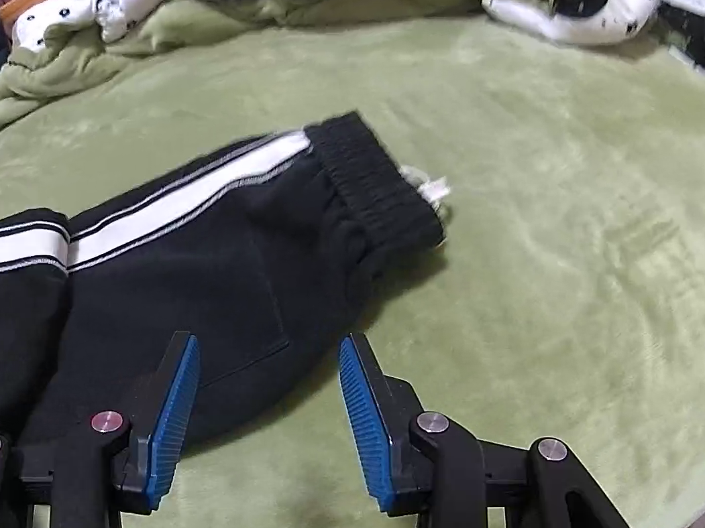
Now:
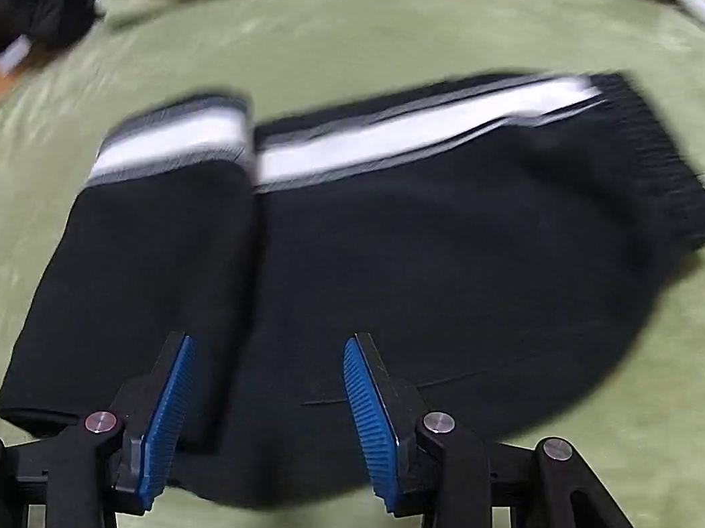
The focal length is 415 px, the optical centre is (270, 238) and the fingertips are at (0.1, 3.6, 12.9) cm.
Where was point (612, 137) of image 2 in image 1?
[314, 178]
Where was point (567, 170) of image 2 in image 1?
[279, 215]
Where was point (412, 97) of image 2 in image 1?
[173, 179]
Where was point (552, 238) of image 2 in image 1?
[261, 275]
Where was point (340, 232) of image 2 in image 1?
[113, 296]
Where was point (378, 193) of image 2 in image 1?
[144, 262]
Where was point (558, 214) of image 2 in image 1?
[271, 254]
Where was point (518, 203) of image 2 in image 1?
[242, 251]
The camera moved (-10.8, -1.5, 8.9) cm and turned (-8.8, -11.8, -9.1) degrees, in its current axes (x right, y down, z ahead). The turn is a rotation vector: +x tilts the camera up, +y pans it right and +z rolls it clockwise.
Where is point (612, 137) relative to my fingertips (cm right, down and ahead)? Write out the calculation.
Same point in image 1: (314, 178)
Lens distortion: too large to triangulate
Depth ≈ 19.0 cm
Right of the camera ≈ 21.7 cm
Down from the camera ≈ -6.5 cm
Offset = (right, down, depth) - fingertips = (21.7, -6.5, 19.0) - (0.1, 3.6, 12.9) = (21.6, -10.1, 6.1) cm
Between the fingers? no
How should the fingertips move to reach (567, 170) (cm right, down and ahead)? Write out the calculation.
Same point in image 1: (279, 215)
Lens distortion: too large to triangulate
Depth ≈ 20.7 cm
Right of the camera ≈ 18.5 cm
Down from the camera ≈ -4.3 cm
Offset = (right, down, depth) - fingertips = (18.5, -4.3, 20.7) - (0.1, 3.6, 12.9) = (18.4, -7.9, 7.8) cm
Between the fingers? no
